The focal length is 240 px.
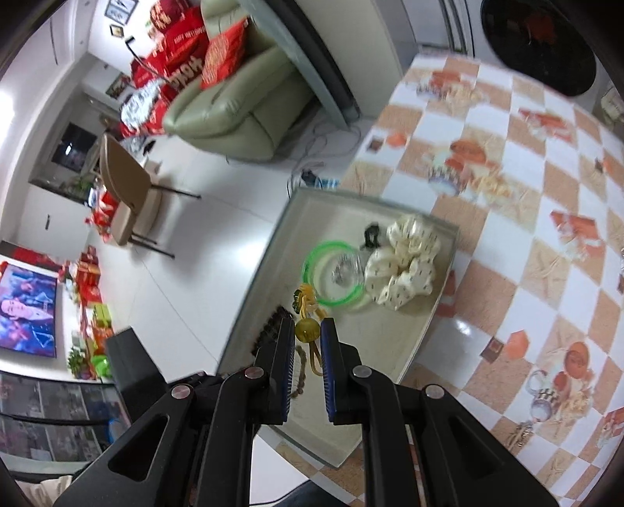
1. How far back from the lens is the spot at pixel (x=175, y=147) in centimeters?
201.1
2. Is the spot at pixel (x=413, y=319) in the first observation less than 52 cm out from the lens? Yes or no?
yes
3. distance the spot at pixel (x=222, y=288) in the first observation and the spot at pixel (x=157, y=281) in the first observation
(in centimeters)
76.4
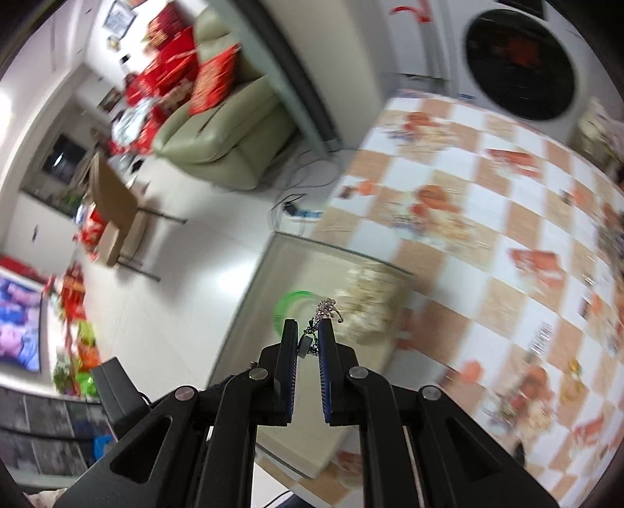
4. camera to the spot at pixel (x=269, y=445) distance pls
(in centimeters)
26.4
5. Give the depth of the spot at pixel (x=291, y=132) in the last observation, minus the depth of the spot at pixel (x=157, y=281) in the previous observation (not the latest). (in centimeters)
-44.4
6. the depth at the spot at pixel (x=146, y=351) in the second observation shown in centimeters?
130.4
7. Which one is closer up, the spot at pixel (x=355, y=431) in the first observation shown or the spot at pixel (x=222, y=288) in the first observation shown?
spot at pixel (x=355, y=431) in the first observation shown
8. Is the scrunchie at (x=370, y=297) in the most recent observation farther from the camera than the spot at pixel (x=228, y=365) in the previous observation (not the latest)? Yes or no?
no
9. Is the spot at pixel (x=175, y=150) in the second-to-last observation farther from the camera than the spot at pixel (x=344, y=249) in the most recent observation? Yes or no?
yes
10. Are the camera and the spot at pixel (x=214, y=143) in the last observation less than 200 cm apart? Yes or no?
yes
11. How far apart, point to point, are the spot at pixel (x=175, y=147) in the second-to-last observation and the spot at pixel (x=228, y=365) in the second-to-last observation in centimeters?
251.9
